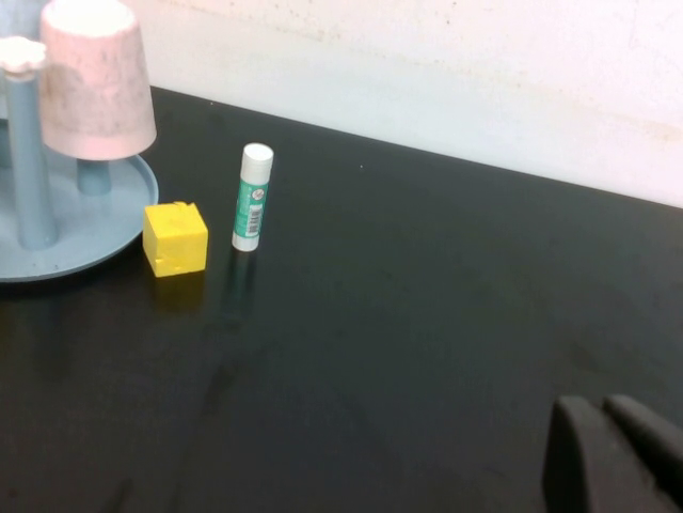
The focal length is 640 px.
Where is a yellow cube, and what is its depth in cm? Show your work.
Position in the image: (174, 232)
Endpoints: (170, 204), (180, 273)
Size in the image = sqrt((180 - 170)**2 + (273 - 204)**2) = 70 px
Actual size ~ 4.1 cm
Depth = focal length * actual size / size in the image = 640 * 4.1 / 70 = 37.5 cm
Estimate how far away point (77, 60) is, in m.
0.330
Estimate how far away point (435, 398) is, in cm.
35.6
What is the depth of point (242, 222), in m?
0.398
